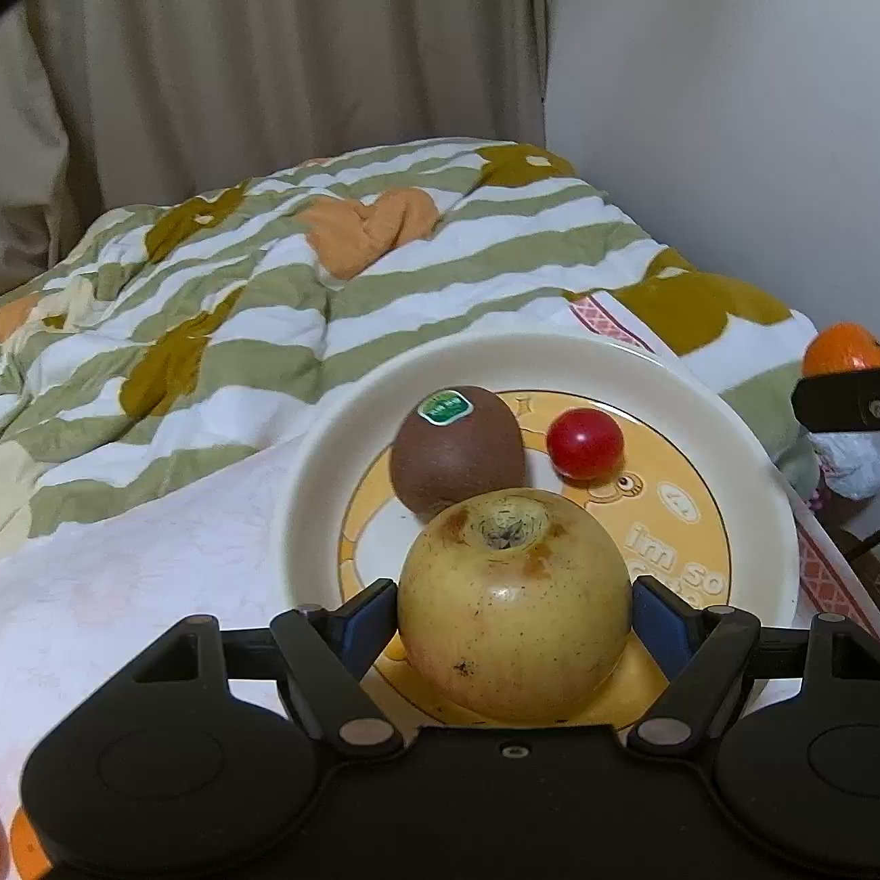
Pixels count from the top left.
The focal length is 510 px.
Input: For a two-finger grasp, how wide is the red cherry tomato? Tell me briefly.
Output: Just about 1.3 in.
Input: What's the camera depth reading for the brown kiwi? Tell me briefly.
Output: 7.2 in.
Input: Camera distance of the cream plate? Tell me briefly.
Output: Close to 8.4 in.
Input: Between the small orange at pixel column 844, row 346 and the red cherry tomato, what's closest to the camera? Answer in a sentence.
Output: The small orange sits closer.
